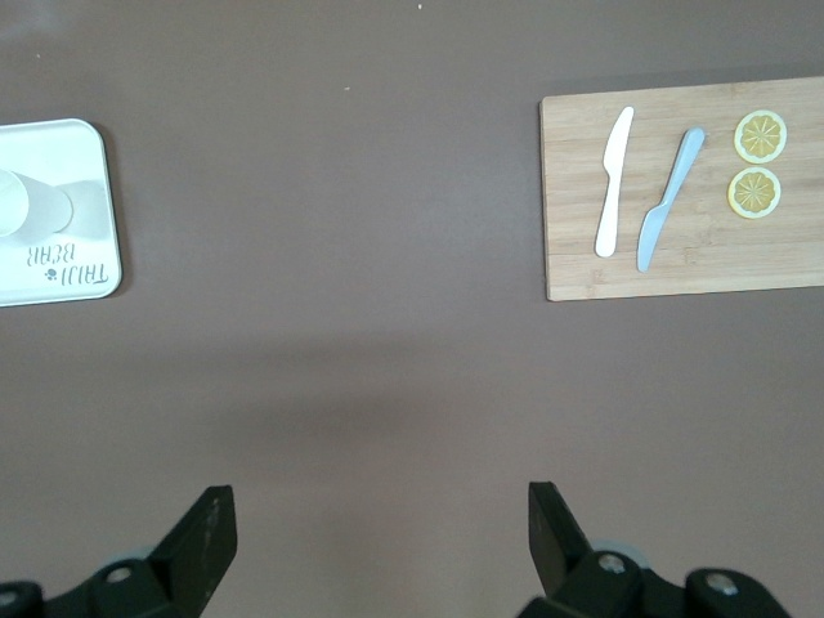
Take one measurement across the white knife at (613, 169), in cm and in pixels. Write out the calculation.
Physical size ≈ 16.7 cm
Opposite edges: (602, 256), (621, 112)
Apparent size = √((621 - 602)² + (256 - 112)²) = 145 px
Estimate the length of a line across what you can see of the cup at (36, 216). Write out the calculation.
Physical size ≈ 6.9 cm
Opposite edges: (36, 180), (36, 238)
Apparent size = 238 - 180 = 58 px
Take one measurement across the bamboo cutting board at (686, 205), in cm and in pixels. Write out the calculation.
Physical size ≈ 23.8 cm
Opposite edges: (680, 87), (691, 293)
Apparent size = √((691 - 680)² + (293 - 87)²) = 206 px
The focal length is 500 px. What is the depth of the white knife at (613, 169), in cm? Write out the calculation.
Distance = focal length · physical size / apparent size = 500 · 16.7 / 145 = 57.6 cm
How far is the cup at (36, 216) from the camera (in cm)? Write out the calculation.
Distance = focal length · physical size / apparent size = 500 · 6.9 / 58 = 59.5 cm
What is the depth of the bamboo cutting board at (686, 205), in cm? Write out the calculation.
Distance = focal length · physical size / apparent size = 500 · 23.8 / 206 = 57.8 cm
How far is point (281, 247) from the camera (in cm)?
61.7
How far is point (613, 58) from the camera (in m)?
0.578
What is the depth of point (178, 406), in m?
0.642
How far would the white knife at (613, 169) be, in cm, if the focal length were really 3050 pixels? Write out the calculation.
Distance = focal length · physical size / apparent size = 3050 · 16.7 / 145 = 351.3 cm
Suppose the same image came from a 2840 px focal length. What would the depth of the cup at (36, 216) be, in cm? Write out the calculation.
Distance = focal length · physical size / apparent size = 2840 · 6.9 / 58 = 337.9 cm
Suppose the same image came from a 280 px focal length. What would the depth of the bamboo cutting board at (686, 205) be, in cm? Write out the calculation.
Distance = focal length · physical size / apparent size = 280 · 23.8 / 206 = 32.3 cm
